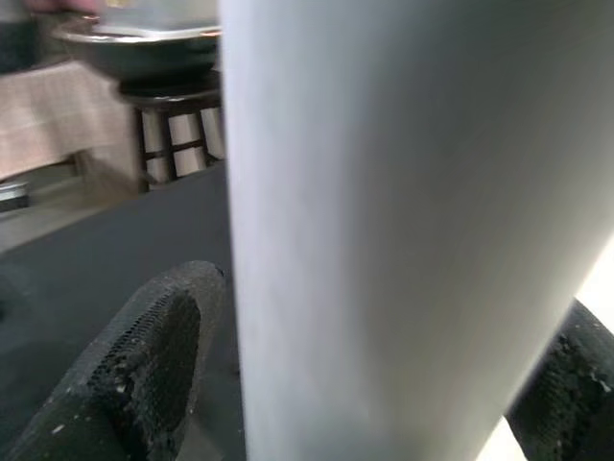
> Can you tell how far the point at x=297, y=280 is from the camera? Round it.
0.05 m.
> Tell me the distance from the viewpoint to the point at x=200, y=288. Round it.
Its depth is about 0.08 m.
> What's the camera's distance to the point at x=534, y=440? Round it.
Estimated at 0.07 m.
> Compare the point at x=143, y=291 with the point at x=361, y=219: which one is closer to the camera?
The point at x=361, y=219, I think.
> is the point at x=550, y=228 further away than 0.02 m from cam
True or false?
true
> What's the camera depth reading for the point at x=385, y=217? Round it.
Looks like 0.05 m.
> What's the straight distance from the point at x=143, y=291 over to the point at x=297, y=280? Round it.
Estimated: 0.04 m.
